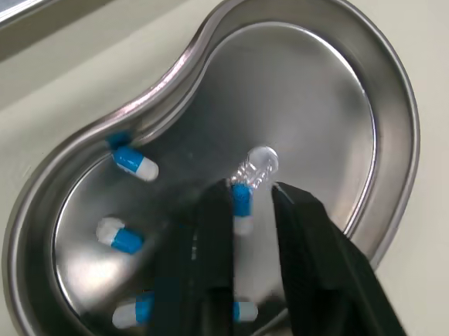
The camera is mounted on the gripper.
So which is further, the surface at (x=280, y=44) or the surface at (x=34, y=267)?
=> The surface at (x=280, y=44), it's more distant.
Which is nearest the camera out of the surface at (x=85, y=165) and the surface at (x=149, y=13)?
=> The surface at (x=85, y=165) is closer to the camera.
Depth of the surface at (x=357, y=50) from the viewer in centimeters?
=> I'd say 14.5 centimeters.
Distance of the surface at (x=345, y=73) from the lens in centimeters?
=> Maybe 15.0 centimeters.
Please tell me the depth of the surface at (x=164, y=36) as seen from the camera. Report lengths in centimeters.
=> Estimated at 13.7 centimeters.
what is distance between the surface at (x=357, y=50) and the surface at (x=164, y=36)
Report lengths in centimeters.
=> It comes to 9.2 centimeters.
